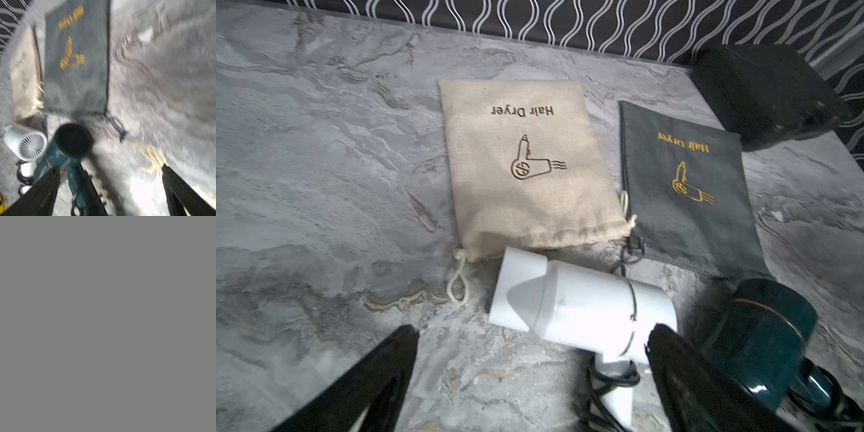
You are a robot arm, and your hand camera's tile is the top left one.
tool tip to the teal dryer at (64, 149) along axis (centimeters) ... 6.9
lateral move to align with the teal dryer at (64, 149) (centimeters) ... left: 7.1
